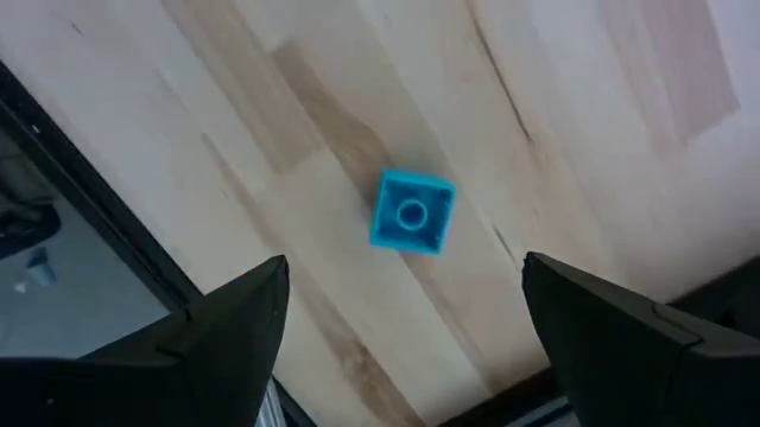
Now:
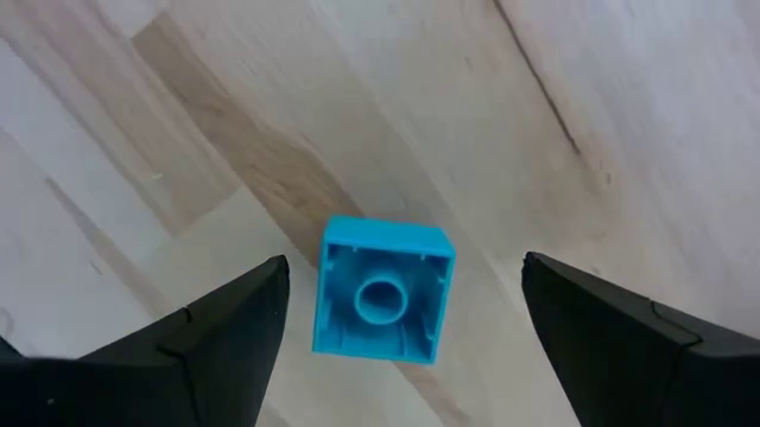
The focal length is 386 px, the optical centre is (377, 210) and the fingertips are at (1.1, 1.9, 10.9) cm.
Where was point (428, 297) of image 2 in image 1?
[438, 213]
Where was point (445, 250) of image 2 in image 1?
[450, 187]
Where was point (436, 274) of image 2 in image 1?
[444, 200]
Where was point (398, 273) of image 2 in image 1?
[421, 203]
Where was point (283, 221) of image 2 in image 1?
[349, 170]
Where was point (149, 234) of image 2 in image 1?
[262, 173]
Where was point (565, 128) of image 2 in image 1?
[523, 122]
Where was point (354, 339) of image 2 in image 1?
[393, 243]
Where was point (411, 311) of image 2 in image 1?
[428, 221]
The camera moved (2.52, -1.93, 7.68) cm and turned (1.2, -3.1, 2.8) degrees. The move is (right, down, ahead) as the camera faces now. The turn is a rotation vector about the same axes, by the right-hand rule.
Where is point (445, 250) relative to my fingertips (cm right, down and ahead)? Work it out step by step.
In image 1: (450, 187)
Lens distortion: small
With the camera's turn undone = (450, 187) rotated by (-1.2, 3.1, -2.8) degrees = (471, 191)
Disparity in y = 191 - 250 = -59 px
Pixels from centre = 191 - 210 = -19 px
Depth = (focal length × move down - pixels from centre × move ahead) / disparity = (386 × (-1.93) - (-19) × 7.68) / (-59) = (-744.98 - (-145.92)) / (-59) = -599.06 / (-59) = 10.2 cm
Right of the camera = (x - centre x) × depth / focal length = (445 - 377) × 10.2 / 386 = 1.8 cm
Down from the camera = (y - centre y) × depth / focal length = (250 - 210) × 10.2 / 386 = 1.1 cm
From the fingertips = (right, down, depth) - fingertips = (1.8, 1.1, 10.2) - (1.1, 1.9, 10.9) = (0.7, -0.8, -0.7) cm
Between the fingers? yes
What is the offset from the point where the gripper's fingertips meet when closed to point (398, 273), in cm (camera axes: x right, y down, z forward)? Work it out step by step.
In image 1: (421, 203)
Lens distortion: small
With the camera's turn undone = (421, 203) rotated by (-1.2, 3.1, -2.8) degrees = (442, 208)
Disparity in y = 208 - 273 = -65 px
Pixels from centre = 208 - 210 = -2 px
Depth = (focal length × move down - pixels from centre × move ahead) / disparity = (386 × (-1.93) - (-2) × 7.68) / (-65) = (-744.98 - (-15.36)) / (-65) = -729.62 / (-65) = 11.2 cm
Right of the camera = (x - centre x) × depth / focal length = (398 - 377) × 11.2 / 386 = 0.6 cm
Down from the camera = (y - centre y) × depth / focal length = (273 - 210) × 11.2 / 386 = 1.8 cm
From the fingertips = (right, down, depth) - fingertips = (0.6, 1.8, 11.2) - (1.1, 1.9, 10.9) = (-0.5, -0.1, 0.3) cm
Between the fingers? yes
